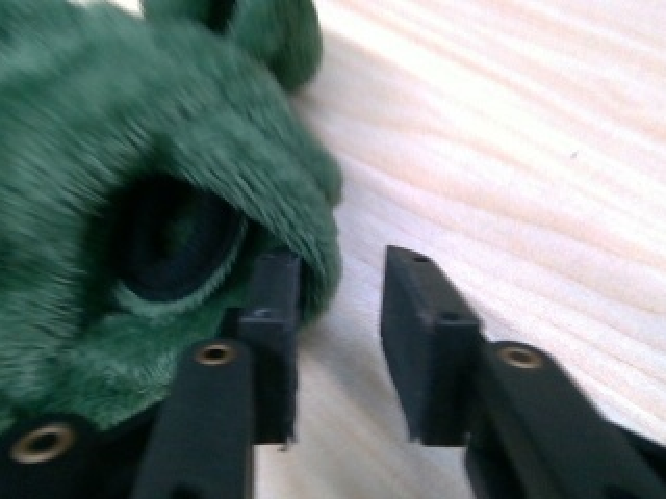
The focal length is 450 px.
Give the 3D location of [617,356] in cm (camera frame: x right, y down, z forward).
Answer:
(7.7, 2.9, 12.9)

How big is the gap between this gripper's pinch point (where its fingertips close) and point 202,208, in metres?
0.038

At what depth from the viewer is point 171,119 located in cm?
8.7

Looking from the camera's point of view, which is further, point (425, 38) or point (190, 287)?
point (425, 38)

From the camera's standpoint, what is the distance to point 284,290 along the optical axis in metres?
0.078

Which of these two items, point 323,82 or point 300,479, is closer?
point 300,479

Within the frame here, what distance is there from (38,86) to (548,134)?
15.3 cm

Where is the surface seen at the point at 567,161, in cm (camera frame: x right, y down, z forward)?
(7.7, -2.9, 15.6)

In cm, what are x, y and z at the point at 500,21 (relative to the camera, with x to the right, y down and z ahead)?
(6.5, -8.9, 18.2)

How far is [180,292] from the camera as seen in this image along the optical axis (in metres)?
0.097

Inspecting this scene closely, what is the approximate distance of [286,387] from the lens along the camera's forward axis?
2.90 inches

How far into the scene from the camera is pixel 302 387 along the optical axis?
0.402ft

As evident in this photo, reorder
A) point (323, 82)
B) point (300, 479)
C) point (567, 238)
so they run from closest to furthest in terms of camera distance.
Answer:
point (300, 479) → point (567, 238) → point (323, 82)

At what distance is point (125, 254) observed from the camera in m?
0.109

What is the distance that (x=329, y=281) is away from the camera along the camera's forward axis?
0.095 metres

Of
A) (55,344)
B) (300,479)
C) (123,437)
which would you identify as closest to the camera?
(123,437)

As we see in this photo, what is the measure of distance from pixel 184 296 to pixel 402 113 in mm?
104

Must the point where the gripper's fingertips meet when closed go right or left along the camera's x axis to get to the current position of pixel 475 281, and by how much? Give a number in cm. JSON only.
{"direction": "right", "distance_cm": 4.2}

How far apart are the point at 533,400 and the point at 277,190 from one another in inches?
2.37

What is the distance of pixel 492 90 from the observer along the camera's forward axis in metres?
0.167

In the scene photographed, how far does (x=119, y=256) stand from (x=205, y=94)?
4.3cm

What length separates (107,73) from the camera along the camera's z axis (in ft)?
0.315

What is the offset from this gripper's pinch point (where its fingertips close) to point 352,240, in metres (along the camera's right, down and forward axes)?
(0.007, -0.009, 0.028)

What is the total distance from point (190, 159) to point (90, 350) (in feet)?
0.155

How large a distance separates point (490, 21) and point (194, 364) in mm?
179

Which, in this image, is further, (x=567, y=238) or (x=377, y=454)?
(x=567, y=238)

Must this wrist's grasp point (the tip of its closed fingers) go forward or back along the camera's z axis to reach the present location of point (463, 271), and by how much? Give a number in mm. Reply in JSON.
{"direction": "forward", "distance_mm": 25}
